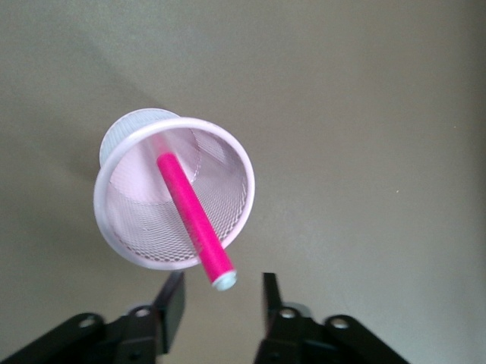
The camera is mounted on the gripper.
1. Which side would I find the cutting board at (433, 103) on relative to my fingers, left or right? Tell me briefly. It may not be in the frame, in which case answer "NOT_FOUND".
NOT_FOUND
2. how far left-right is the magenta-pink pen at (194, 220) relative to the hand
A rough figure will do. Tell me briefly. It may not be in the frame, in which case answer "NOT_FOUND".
Something like 17 mm left.
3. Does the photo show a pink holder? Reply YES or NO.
YES.
